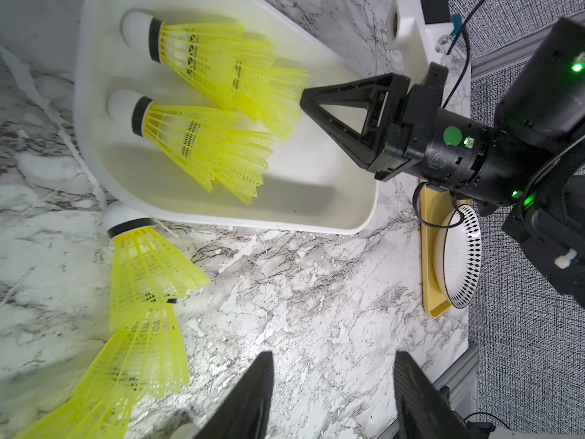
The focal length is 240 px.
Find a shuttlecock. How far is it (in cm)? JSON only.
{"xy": [223, 63], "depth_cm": 19.4}
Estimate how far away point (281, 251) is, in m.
0.273
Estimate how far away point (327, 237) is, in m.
0.317
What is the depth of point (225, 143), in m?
0.188
